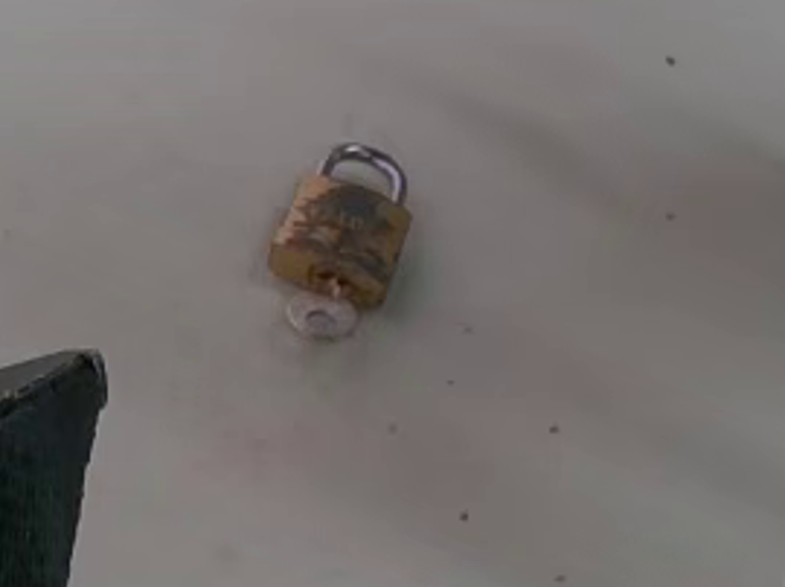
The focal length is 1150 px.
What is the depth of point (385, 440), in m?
0.196
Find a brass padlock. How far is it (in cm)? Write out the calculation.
Pixel: (344, 228)
Endpoints: (292, 202), (401, 241)
Size in pixels = √((401 − 292)² + (241 − 202)²) = 116 px
Real size ≈ 2.2 cm
Distance = focal length × real size ÷ size in pixels = 1150 × 2.2 ÷ 116 = 21.8 cm
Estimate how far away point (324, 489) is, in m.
0.186
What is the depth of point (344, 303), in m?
0.214
